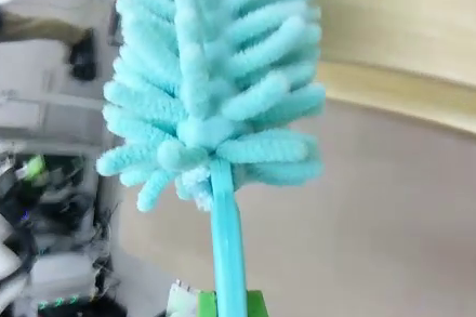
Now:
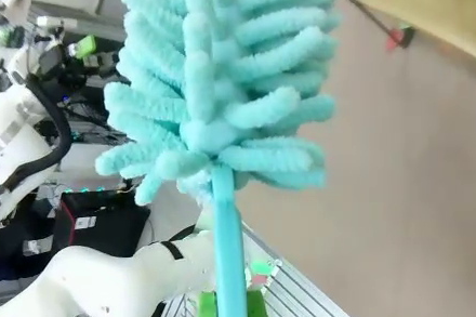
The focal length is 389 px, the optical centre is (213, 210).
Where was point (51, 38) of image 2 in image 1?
[5, 162]
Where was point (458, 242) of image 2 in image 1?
[389, 262]
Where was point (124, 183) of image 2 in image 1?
[96, 286]
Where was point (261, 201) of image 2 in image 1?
[213, 273]
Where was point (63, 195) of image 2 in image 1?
[39, 308]
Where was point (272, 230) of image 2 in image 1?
hidden
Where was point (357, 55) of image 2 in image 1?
hidden
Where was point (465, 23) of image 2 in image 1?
[332, 76]
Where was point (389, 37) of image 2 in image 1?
hidden
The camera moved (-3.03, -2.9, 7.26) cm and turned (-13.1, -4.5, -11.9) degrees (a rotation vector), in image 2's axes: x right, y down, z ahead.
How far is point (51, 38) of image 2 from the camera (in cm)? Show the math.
In image 1: (5, 162)
Lens distortion: too large to triangulate
Depth ≈ 58.1 cm
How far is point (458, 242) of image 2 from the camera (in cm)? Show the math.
In image 1: (389, 262)
Lens distortion: too large to triangulate
Depth ≈ 42.8 cm
